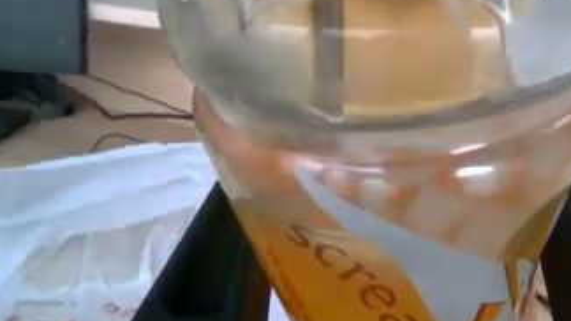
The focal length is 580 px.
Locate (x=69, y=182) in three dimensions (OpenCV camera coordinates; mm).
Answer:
(-174, 18, 503)

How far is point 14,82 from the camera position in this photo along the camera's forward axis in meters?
0.868

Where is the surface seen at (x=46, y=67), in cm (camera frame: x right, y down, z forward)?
(-25.9, -10.2, 67.9)

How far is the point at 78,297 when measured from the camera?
0.470m

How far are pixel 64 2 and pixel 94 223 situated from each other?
0.874 ft

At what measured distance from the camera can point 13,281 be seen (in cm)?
48.1

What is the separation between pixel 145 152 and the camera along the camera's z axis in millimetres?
508

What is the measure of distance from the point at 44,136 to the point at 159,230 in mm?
323

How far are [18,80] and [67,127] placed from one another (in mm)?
134

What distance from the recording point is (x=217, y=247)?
9.5 cm

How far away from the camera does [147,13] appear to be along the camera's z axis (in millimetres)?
642

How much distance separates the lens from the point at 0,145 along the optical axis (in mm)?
745

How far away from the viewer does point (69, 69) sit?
0.675m

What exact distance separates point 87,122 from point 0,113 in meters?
0.105

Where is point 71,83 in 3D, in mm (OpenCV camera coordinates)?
(-296, -108, 863)

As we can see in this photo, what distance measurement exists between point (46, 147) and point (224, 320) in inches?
28.25

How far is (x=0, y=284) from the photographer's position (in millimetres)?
476
